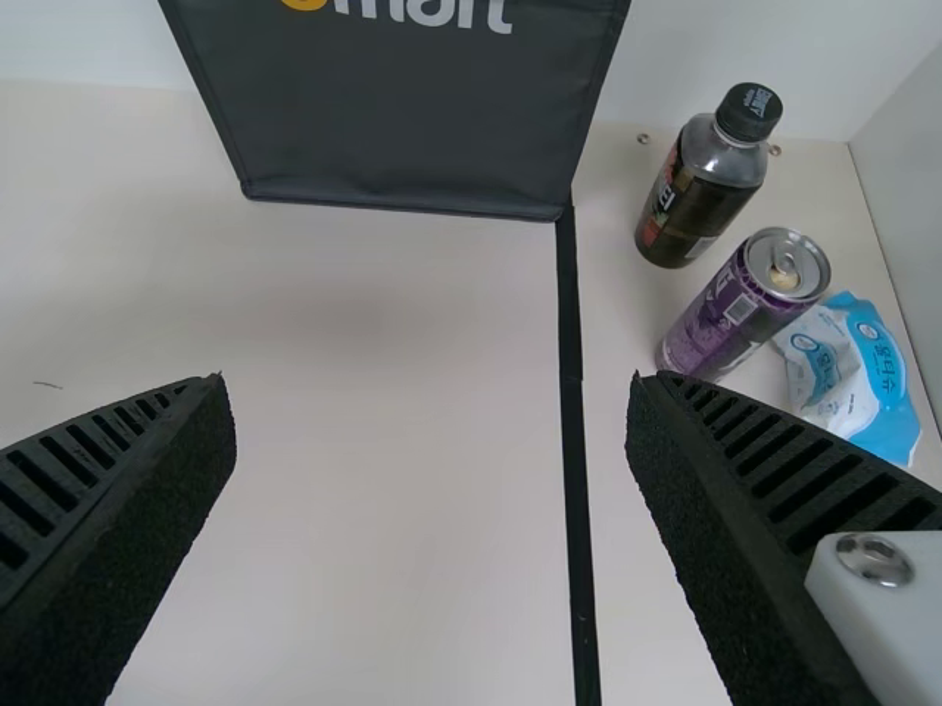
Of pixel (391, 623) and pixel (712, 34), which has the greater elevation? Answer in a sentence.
It's pixel (712, 34).
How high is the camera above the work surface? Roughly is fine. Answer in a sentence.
It's 433 millimetres up.
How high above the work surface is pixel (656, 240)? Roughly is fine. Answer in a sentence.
Its height is 30 millimetres.
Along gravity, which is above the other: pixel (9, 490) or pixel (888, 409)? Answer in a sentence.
Pixel (9, 490) is higher.
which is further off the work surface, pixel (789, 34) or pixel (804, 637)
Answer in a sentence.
It's pixel (804, 637).
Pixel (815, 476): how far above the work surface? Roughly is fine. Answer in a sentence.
Its height is 360 millimetres.
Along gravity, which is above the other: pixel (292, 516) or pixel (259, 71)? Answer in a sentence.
Pixel (259, 71) is higher.
